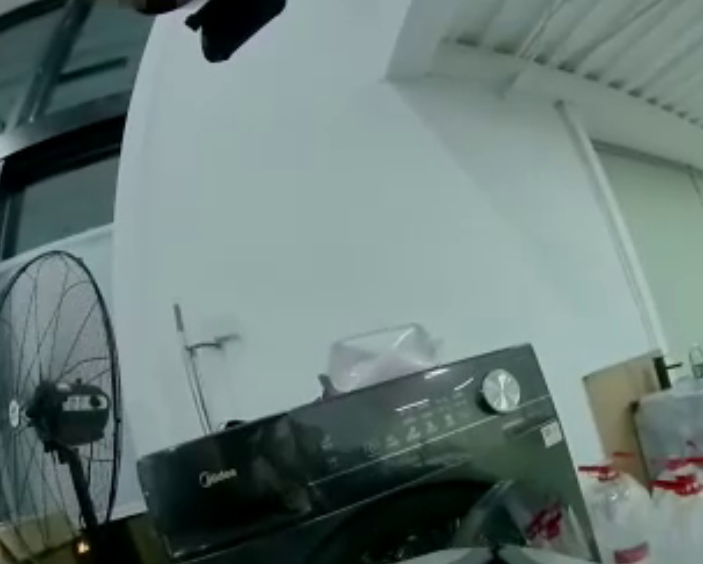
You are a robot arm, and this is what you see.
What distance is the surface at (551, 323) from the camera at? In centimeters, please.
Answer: Depth: 137 centimeters.
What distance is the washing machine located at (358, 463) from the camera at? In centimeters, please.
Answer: Depth: 41 centimeters.
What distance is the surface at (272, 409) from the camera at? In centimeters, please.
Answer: Depth: 115 centimeters.
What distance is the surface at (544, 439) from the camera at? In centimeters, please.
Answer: Depth: 44 centimeters.
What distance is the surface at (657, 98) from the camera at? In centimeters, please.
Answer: Depth: 210 centimeters.
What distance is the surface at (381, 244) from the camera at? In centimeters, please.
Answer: Depth: 143 centimeters.
